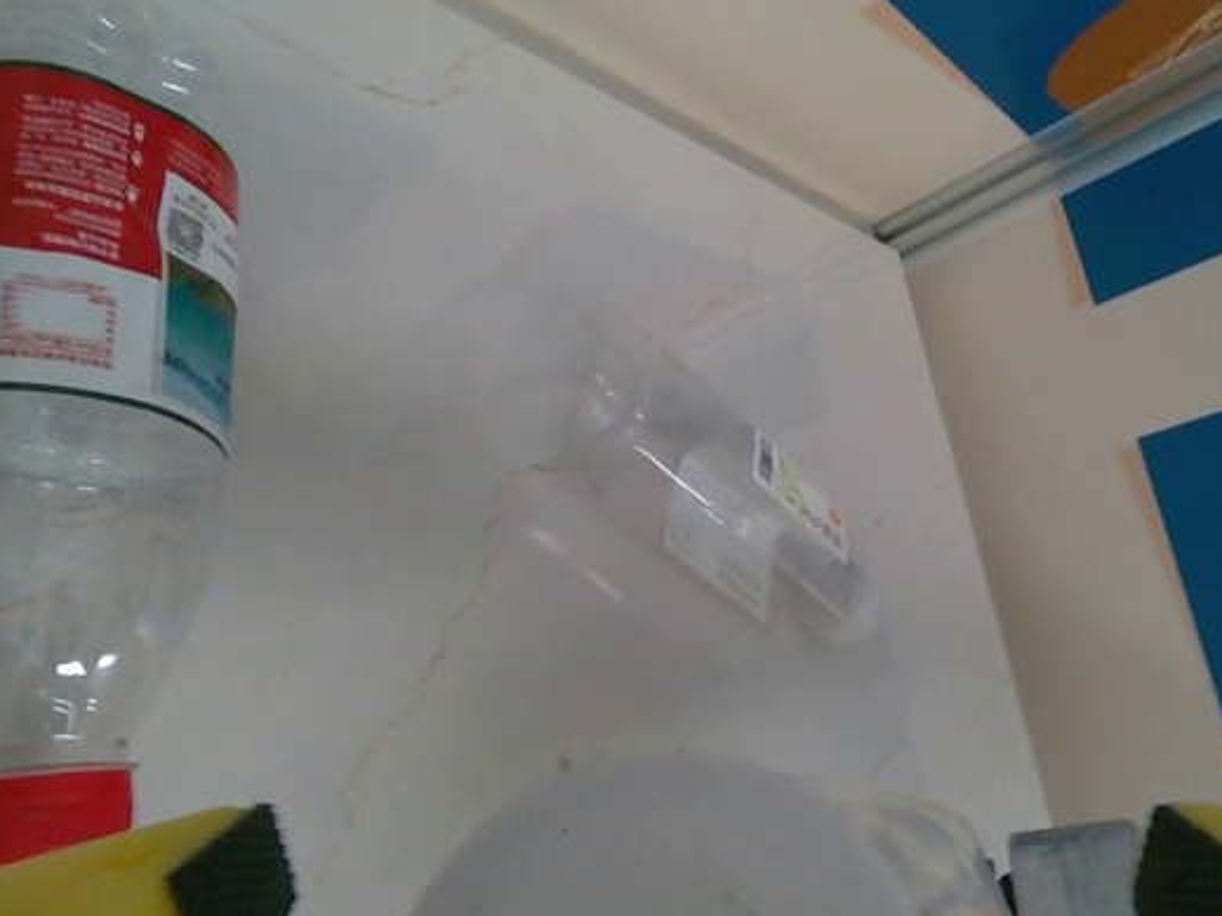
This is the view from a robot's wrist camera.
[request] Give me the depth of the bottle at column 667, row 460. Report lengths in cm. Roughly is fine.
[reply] 46
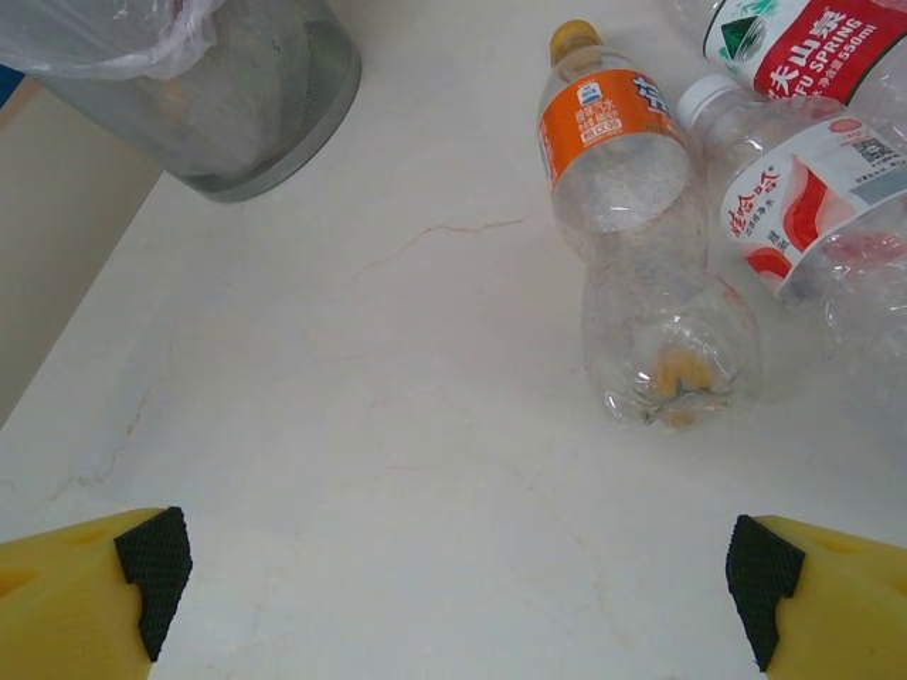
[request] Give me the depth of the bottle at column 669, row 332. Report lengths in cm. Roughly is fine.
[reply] 22
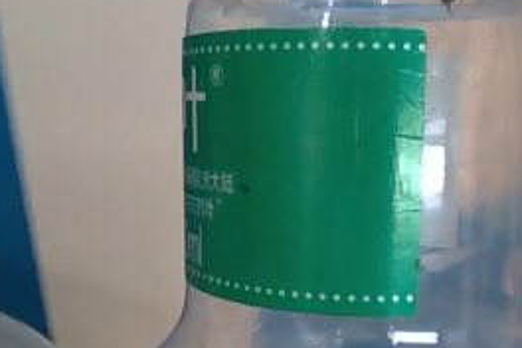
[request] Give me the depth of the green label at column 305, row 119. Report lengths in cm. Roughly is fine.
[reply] 7
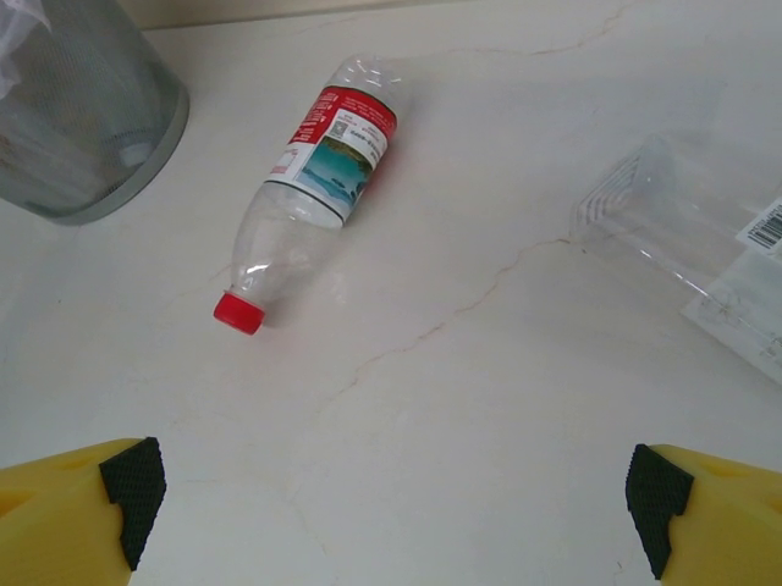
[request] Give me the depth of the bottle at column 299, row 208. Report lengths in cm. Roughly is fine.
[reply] 34
